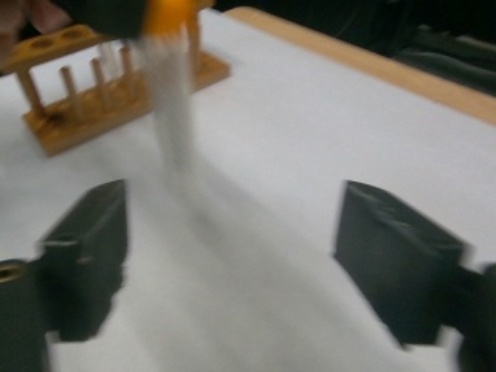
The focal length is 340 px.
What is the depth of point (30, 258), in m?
0.254
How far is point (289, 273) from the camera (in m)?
0.240
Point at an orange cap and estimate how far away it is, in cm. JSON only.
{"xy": [174, 19], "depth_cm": 10.5}
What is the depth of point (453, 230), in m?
0.259
